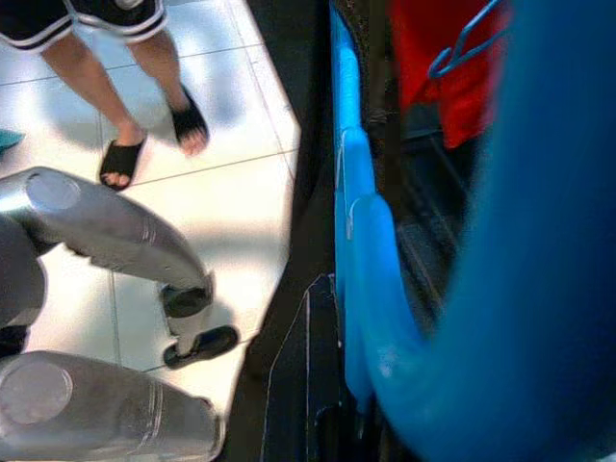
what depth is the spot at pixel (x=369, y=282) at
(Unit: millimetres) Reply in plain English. Roughly 63 millimetres.
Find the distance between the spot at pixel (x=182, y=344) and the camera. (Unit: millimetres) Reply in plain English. Somewhere near 784 millimetres.
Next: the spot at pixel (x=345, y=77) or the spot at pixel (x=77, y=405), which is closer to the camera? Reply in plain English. Closer: the spot at pixel (x=345, y=77)
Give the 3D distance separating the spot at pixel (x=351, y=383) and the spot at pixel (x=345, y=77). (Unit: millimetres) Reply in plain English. It's about 80 millimetres.
